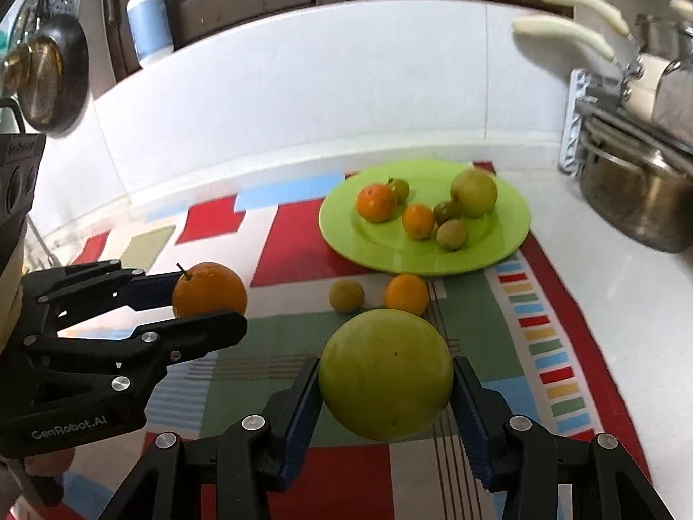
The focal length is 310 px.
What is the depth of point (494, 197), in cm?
29.1
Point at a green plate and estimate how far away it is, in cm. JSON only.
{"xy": [382, 247], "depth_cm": 28.4}
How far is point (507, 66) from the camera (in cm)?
32.2
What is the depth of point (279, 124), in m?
0.36
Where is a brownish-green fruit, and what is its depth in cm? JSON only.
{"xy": [475, 190], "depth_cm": 28.5}
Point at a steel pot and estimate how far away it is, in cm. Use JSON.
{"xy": [637, 186], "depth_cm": 24.4}
